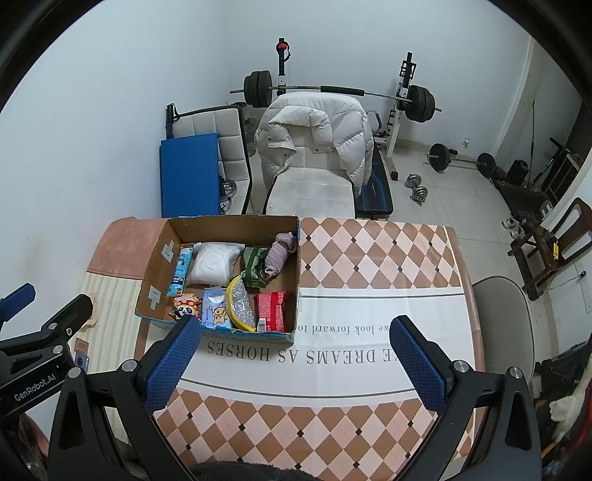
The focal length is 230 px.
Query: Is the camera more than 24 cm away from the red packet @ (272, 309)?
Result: yep
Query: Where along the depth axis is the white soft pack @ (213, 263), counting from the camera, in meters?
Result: 0.483 m
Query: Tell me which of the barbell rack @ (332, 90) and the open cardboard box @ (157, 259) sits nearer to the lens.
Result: the open cardboard box
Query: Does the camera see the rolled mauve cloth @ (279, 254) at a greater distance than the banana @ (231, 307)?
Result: yep
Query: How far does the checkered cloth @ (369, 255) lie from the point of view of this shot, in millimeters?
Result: 553 mm
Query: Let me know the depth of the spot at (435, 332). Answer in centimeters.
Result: 43.8 cm
